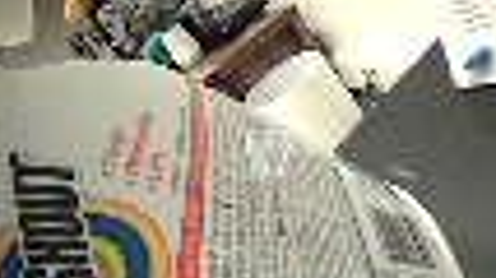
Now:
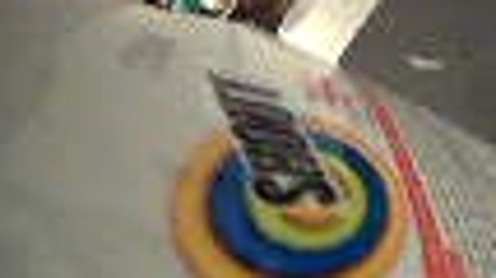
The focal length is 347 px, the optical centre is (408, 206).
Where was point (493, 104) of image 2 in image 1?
[448, 205]
